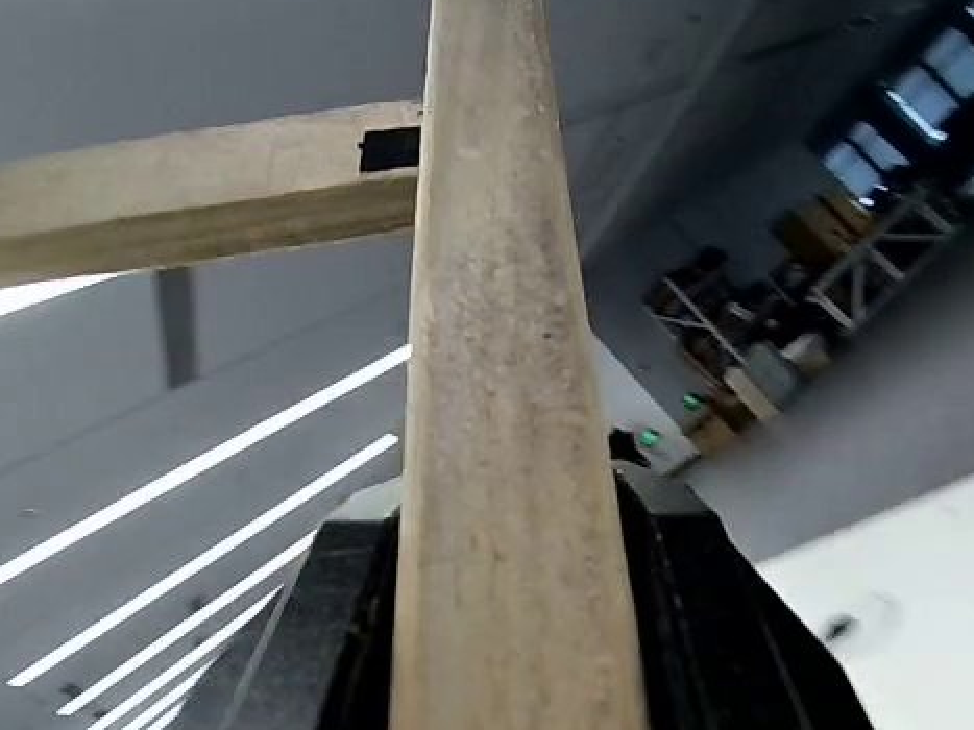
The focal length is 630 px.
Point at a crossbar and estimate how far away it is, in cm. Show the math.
Position in the image: (132, 209)
Opposite edges: (107, 144), (127, 269)
Size in the image = √((127 - 107)² + (269 - 144)²) = 127 px
True size ≈ 3.2 cm
Distance = focal length · true size / size in the image = 630 · 3.2 / 127 = 15.9 cm
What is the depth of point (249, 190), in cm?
14.3
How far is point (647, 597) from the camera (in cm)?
6.3
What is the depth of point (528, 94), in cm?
9.5
